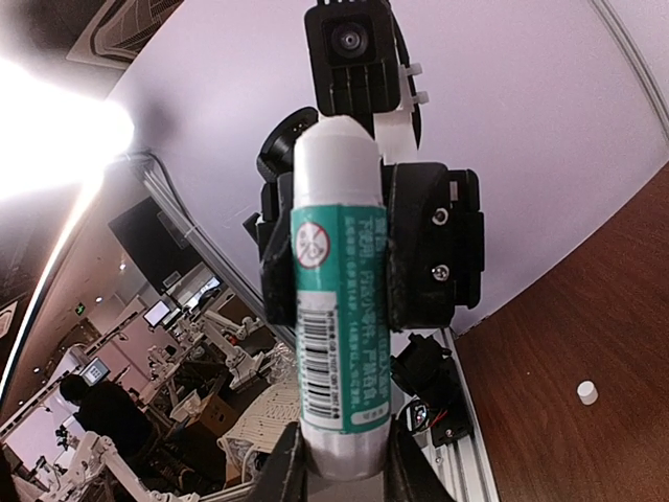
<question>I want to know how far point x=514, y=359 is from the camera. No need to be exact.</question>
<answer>Approximately 21 inches</answer>
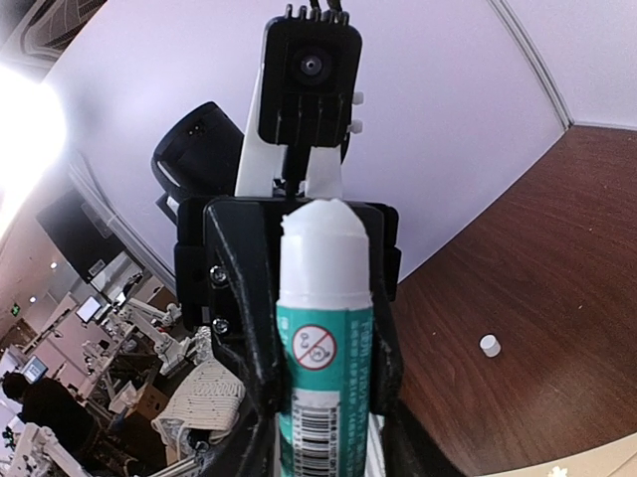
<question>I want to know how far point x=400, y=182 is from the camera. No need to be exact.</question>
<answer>Approximately 28 inches</answer>
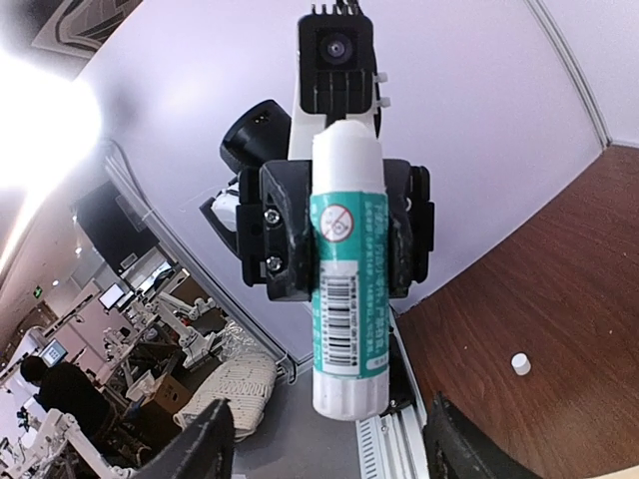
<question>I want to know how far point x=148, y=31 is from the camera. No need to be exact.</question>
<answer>Approximately 23 inches</answer>
